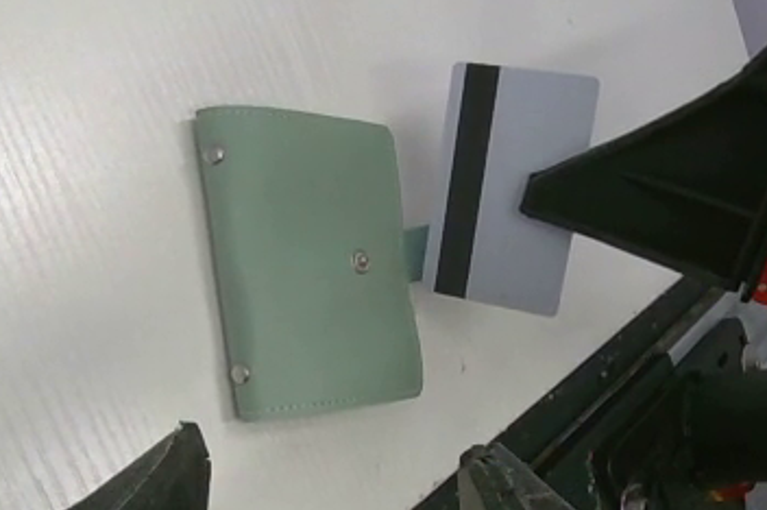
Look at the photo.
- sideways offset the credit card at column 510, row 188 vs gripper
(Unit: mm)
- 55 mm to the right, roughly.
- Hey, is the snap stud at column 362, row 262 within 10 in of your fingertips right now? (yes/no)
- yes
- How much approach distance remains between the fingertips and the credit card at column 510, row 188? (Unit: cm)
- Approximately 15.9 cm.
